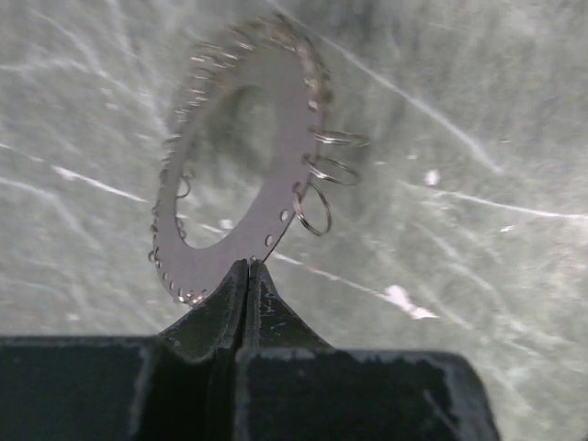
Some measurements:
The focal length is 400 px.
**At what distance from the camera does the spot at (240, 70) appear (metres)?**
0.226 metres

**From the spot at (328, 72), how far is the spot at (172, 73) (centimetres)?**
10.6 centimetres

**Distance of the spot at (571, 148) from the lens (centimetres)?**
18.9 centimetres

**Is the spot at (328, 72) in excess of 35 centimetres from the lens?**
No

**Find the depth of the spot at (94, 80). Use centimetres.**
28.2 centimetres

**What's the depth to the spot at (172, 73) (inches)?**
10.0 inches

